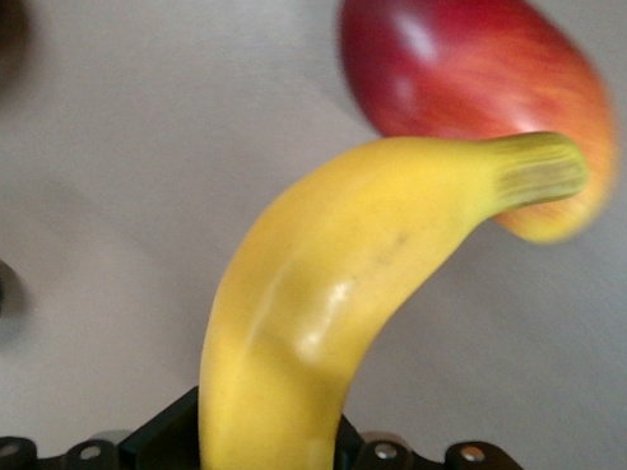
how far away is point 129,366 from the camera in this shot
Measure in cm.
26.6
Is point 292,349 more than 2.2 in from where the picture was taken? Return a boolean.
true
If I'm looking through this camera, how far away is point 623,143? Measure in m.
0.206
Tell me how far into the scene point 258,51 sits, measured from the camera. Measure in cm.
21.9
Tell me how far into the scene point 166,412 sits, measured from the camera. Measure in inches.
5.2
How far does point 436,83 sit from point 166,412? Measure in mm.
129
